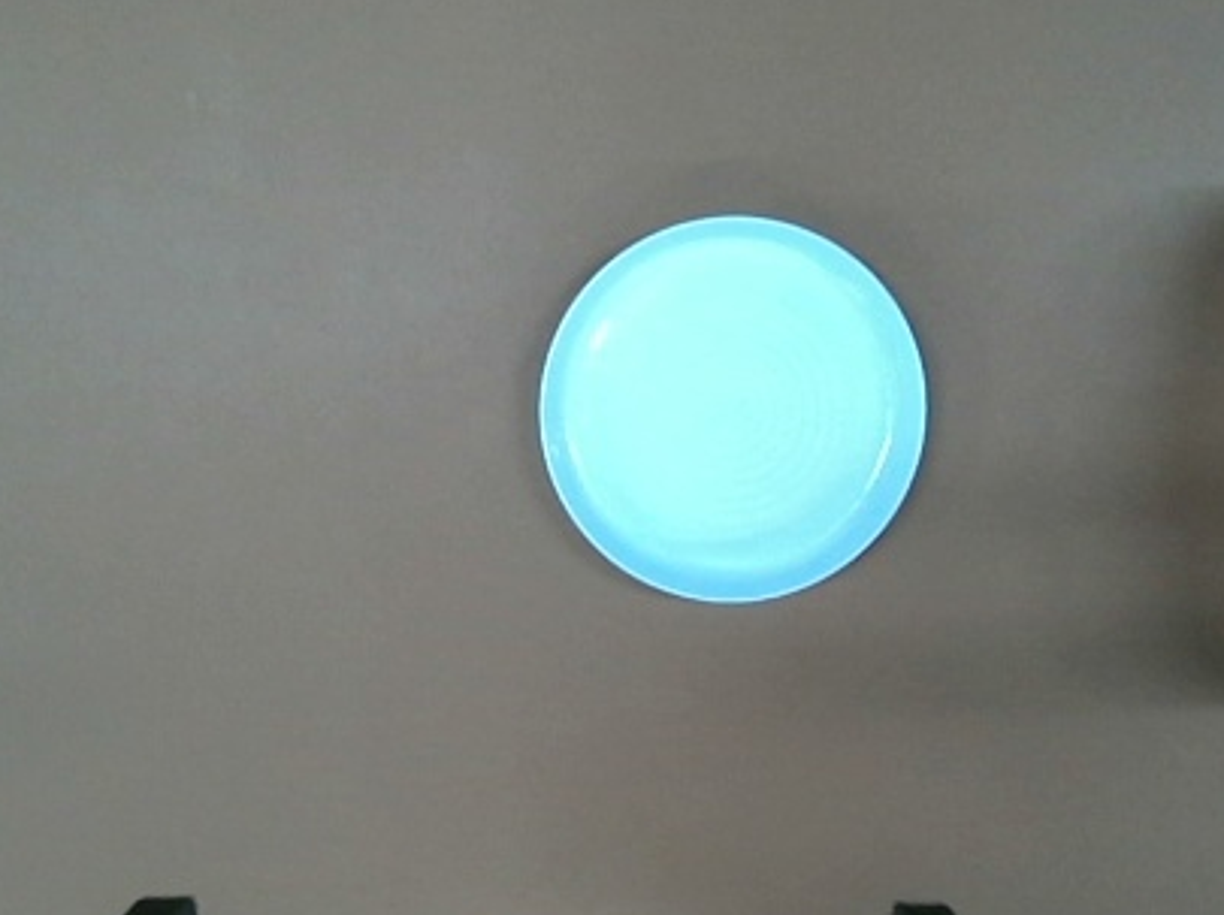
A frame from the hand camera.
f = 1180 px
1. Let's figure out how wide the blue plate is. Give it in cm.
About 19 centimeters across.
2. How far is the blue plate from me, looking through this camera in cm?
57 centimeters or so.
